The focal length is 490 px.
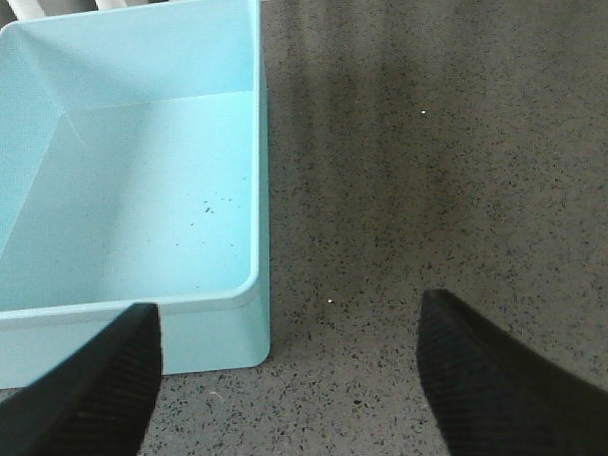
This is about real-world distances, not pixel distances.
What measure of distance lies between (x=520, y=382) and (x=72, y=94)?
541mm

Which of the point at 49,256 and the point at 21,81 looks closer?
the point at 49,256

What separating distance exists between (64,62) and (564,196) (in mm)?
472

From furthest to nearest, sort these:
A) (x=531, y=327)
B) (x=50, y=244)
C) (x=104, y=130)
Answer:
(x=104, y=130), (x=50, y=244), (x=531, y=327)

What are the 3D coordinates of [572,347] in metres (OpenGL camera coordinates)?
(0.165, -0.073, -0.308)

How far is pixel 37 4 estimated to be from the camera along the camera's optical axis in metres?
0.609

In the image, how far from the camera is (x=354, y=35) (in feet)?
1.836

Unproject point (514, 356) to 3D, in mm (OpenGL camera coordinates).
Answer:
(35, -21, -84)

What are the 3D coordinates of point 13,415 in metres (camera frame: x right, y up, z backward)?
(-0.041, -0.026, -0.071)

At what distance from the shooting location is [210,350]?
293 mm

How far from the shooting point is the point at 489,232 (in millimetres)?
367

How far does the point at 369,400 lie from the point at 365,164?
20.2cm

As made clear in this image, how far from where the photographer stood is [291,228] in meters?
0.392

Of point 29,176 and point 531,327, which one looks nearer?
point 531,327

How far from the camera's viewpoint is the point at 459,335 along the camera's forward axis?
9.3 cm

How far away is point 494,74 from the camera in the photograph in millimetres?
483

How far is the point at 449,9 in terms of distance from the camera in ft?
1.866

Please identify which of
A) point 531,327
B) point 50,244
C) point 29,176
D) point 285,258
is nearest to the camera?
point 531,327

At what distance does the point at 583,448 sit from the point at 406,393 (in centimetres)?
25.2

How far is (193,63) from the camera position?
1.613 feet

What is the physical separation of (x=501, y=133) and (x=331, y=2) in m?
0.306

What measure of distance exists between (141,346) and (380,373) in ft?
0.778

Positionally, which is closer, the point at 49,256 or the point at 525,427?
the point at 525,427
